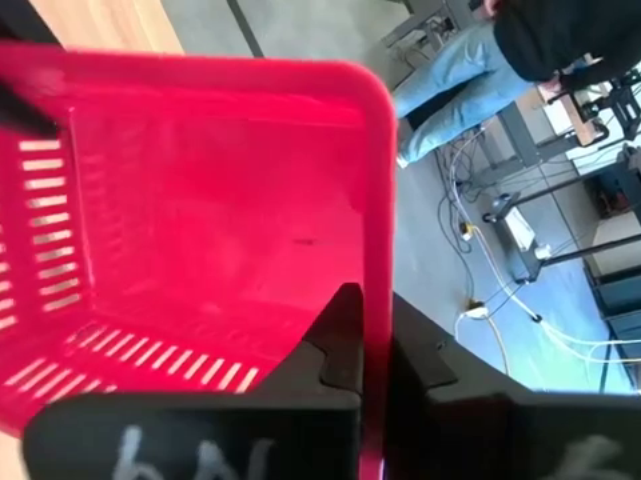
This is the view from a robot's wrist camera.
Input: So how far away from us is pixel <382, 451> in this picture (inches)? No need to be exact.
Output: 3
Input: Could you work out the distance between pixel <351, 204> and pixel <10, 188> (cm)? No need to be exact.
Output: 14
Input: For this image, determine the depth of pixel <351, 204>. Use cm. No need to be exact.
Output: 16
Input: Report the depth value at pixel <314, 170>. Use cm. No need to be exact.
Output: 16
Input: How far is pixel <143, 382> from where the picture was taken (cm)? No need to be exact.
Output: 18
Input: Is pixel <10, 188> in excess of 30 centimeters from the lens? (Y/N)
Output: N
